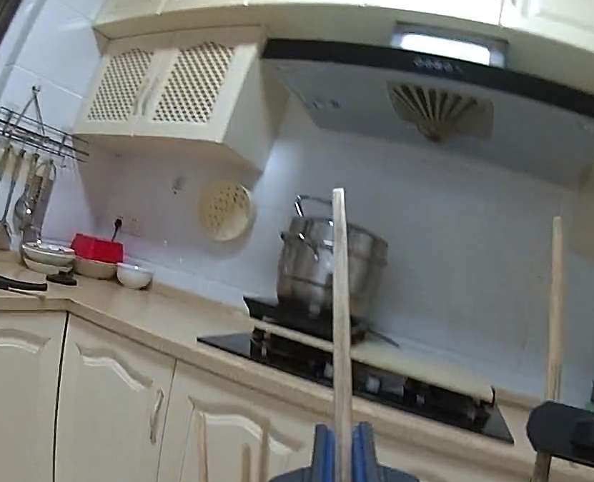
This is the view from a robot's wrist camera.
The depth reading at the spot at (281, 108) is 1.60 metres.
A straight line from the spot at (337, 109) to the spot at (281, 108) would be 0.29 metres long.
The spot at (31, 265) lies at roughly 1.40 metres from the camera.
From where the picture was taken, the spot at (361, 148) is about 1.51 metres away.
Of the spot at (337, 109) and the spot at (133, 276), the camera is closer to the spot at (337, 109).
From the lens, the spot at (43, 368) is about 1.04 metres away.
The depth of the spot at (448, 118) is 1.16 metres.
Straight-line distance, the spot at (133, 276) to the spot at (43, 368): 0.62 metres.
